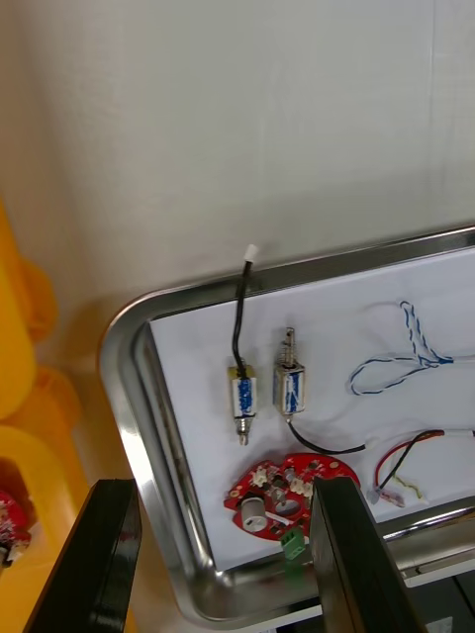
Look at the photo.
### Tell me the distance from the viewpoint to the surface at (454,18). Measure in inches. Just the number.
7.6

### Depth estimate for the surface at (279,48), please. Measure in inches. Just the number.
7.3

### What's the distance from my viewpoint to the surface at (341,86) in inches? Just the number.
7.7

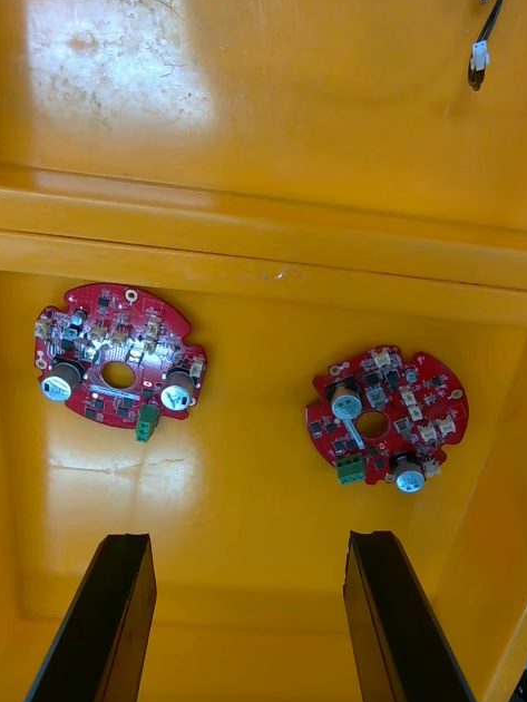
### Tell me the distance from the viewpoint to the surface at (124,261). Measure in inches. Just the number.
6.4

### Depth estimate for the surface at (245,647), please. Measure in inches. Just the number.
12.7

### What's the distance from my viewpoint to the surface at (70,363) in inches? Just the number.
9.2

